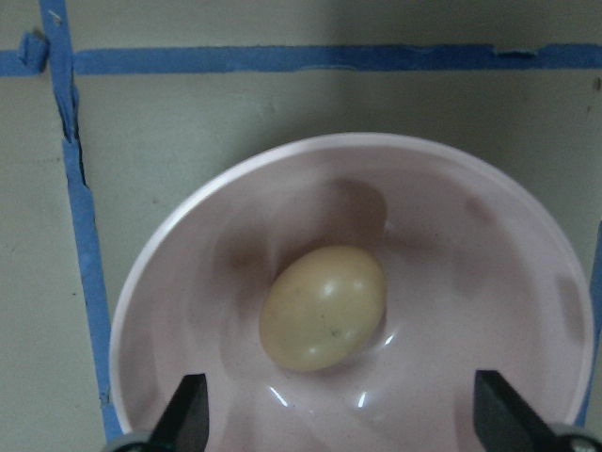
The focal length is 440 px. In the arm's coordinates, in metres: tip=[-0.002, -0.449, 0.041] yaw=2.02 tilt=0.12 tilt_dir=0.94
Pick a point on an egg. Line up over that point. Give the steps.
Egg: pixel (323, 305)
Where the gripper would land: (333, 365)
Offset right in the picture ≈ -0.003 m
Offset up in the picture ≈ 0.026 m
Picture right, in the arm's axes = (cos(yaw), sin(yaw)) = (cos(2.02), sin(2.02)) = (-0.434, 0.901)
Picture up, in the arm's axes = (-sin(yaw), cos(yaw)) = (-0.901, -0.434)
Move = offset right · picture right + offset up · picture up = -0.003 · (-0.434, 0.901) + 0.026 · (-0.901, -0.434) = (-0.022, -0.014) m
Target = tip + move = (-0.002, -0.449) + (-0.022, -0.014) = (-0.024, -0.463) m
Length of the move = √((-0.022)² + (-0.014)²) = 0.026 m
Lined up already (within 0.02 m)? 0.026 ≥ 0.02, so no
